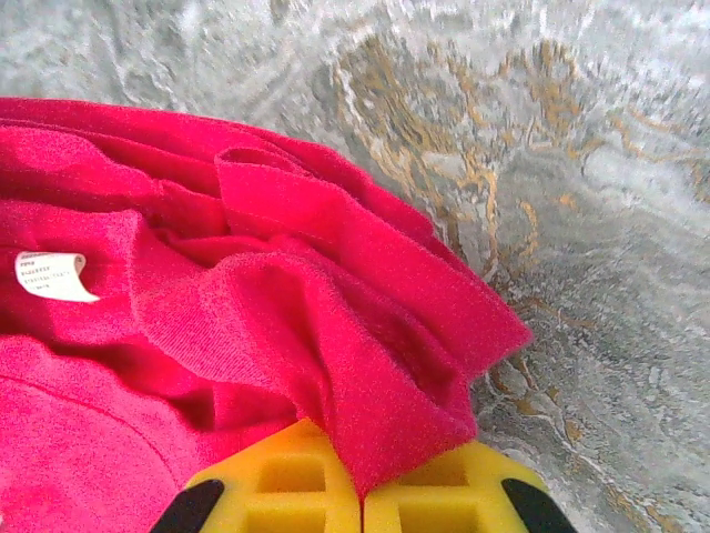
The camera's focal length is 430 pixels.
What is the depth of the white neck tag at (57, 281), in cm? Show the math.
True size ≈ 1.4 cm
Opposite edges: (56, 299), (59, 253)
Apparent size = √((59 - 56)² + (299 - 253)²) = 46 px
Depth = focal length · true size / apparent size = 430 · 1.4 / 46 = 13.1 cm
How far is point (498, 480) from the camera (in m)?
0.062
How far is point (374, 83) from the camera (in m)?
0.170
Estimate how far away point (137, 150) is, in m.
0.128
